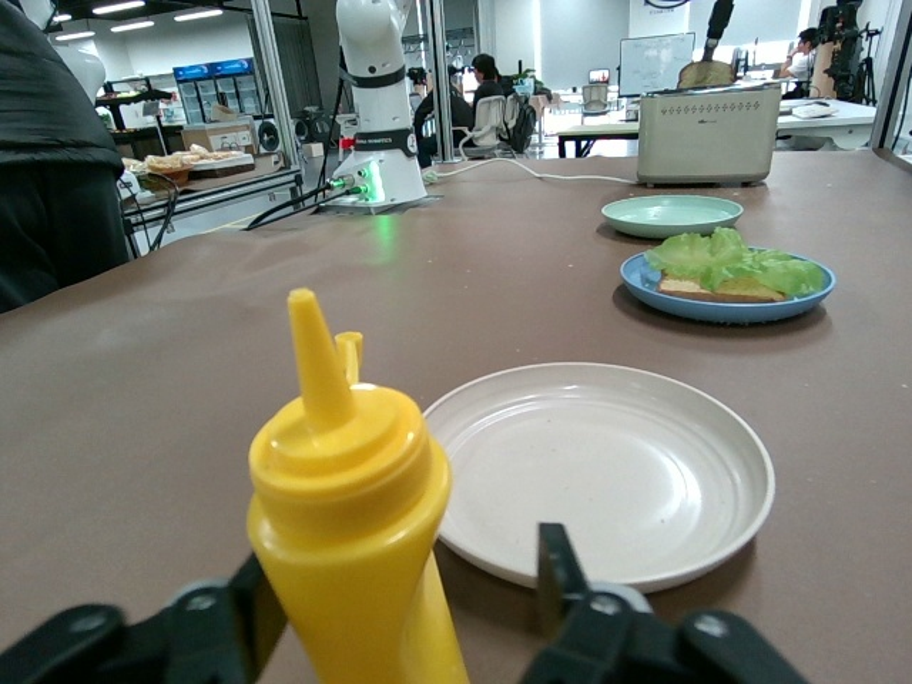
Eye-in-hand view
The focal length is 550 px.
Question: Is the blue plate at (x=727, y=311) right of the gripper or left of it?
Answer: Right.

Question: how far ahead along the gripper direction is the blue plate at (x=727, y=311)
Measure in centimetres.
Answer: Around 32.2 centimetres forward.

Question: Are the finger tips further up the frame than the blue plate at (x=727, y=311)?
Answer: Nope.

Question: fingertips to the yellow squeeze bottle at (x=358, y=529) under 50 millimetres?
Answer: Nope

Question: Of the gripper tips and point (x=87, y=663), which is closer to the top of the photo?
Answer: The gripper tips are nearer the top of the photo than point (x=87, y=663).

